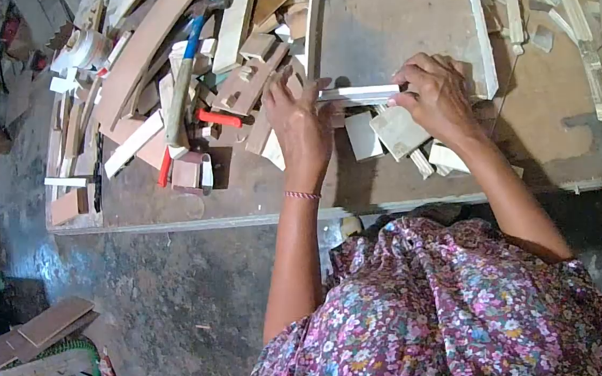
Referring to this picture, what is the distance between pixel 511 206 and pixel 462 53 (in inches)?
8.47

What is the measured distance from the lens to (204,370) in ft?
5.529

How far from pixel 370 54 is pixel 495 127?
0.202 metres

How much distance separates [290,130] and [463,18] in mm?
291

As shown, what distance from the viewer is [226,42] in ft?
1.711

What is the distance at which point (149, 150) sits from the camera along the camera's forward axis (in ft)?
1.941

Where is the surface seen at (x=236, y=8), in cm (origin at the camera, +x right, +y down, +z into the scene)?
(-13.0, -31.6, 52.0)

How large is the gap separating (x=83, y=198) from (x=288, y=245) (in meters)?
0.700

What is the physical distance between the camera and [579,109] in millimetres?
357

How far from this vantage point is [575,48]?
361 millimetres

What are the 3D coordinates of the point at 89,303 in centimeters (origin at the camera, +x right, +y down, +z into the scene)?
(-184.5, 91.8, 223.2)

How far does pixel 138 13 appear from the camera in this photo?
2.193ft

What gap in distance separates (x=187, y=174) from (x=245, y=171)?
104 mm

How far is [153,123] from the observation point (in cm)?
57.0

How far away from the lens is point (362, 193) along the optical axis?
456 mm

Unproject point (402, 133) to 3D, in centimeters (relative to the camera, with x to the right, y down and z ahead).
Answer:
(12.8, -7.0, 40.1)

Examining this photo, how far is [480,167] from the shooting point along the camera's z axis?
0.310 metres

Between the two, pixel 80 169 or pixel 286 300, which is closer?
pixel 286 300

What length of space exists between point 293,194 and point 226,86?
25.4cm
